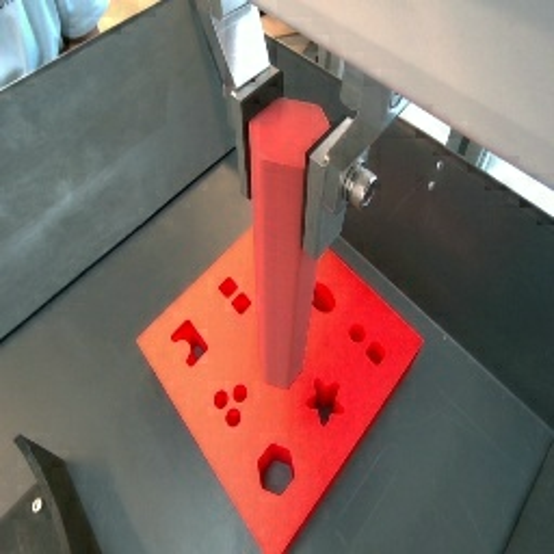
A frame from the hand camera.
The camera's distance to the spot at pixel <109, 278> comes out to 49 cm.
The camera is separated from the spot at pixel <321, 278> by 41 cm.
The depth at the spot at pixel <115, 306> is 46 cm.
